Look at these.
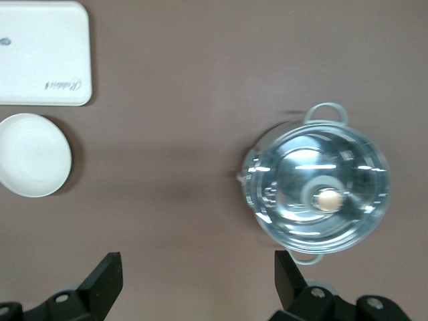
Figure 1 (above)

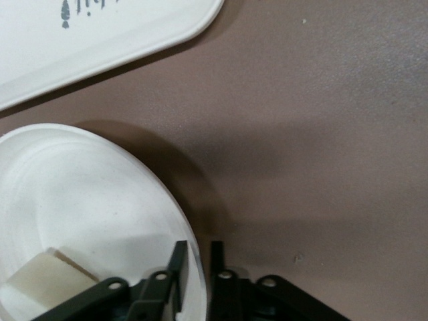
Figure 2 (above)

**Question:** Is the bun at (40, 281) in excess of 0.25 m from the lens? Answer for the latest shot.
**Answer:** nope

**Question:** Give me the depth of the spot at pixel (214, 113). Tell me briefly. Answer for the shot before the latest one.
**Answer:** Looks like 0.581 m.

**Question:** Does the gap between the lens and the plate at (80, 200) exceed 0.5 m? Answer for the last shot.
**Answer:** nope

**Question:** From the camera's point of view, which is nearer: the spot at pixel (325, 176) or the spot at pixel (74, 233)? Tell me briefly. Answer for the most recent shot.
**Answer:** It looks like the spot at pixel (325, 176) is nearer.

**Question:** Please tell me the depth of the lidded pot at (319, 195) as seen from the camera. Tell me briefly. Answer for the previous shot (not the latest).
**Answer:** It's 0.414 m away.

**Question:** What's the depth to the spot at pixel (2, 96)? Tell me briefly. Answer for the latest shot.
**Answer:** Its depth is about 0.190 m.

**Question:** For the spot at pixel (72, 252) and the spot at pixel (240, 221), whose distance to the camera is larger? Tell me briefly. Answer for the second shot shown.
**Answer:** It would be the spot at pixel (72, 252).

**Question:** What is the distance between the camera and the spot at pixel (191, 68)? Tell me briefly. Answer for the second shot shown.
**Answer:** Looks like 0.151 m.

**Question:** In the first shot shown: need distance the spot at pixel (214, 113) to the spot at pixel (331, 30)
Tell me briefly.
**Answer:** Just about 0.299 m.

